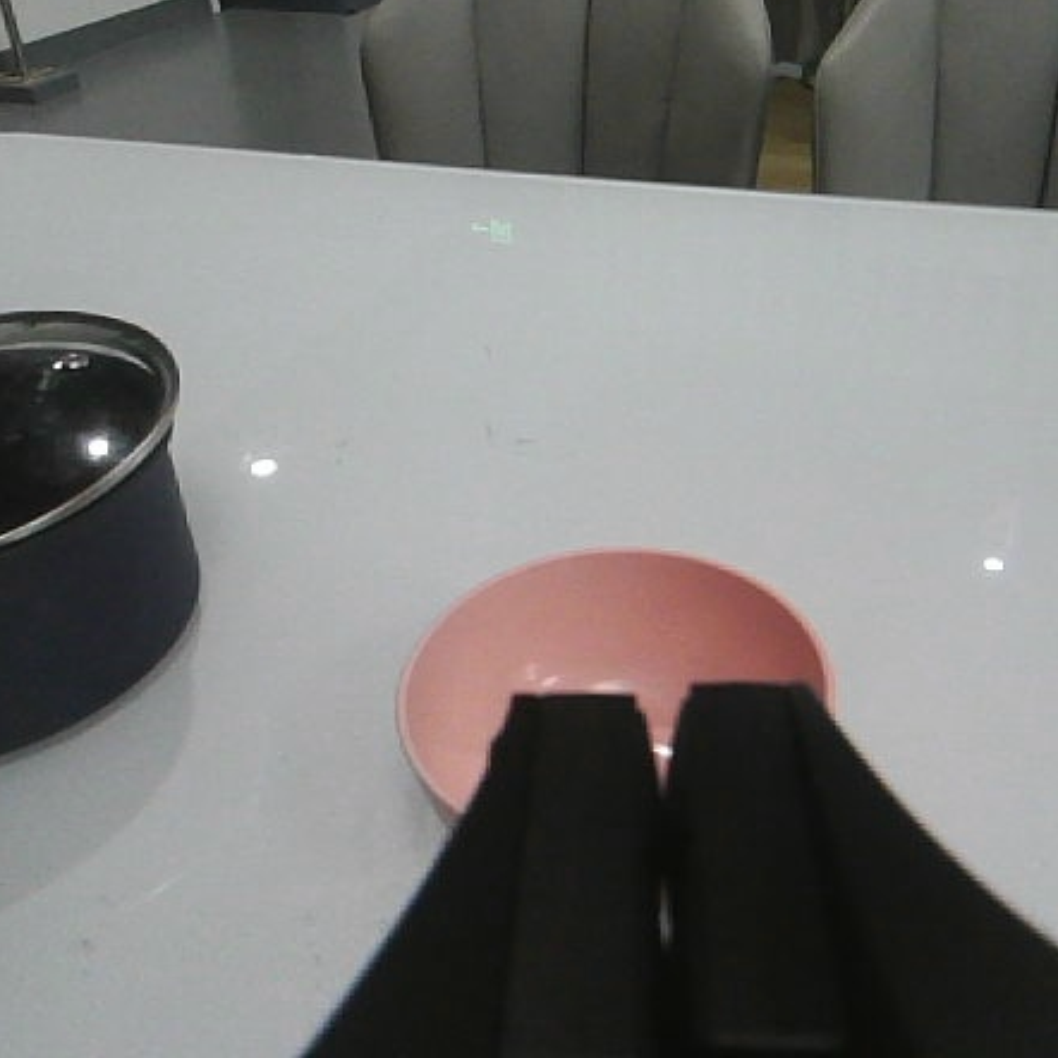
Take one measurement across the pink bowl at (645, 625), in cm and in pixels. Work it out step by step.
Actual size ~ 13.3 cm
Edges: (397, 712), (794, 613)
Size in pixels = sqrt((794 - 397)**2 + (712 - 613)**2) = 409 px
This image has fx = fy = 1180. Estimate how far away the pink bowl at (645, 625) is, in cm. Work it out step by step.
Depth = focal length * actual size / size in pixels = 1180 * 13.3 / 409 = 38.4 cm
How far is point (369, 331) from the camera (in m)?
0.716
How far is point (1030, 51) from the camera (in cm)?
121.5
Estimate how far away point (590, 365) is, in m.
0.673
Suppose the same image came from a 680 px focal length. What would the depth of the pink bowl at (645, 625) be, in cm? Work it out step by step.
Depth = focal length * actual size / size in pixels = 680 * 13.3 / 409 = 22.1 cm
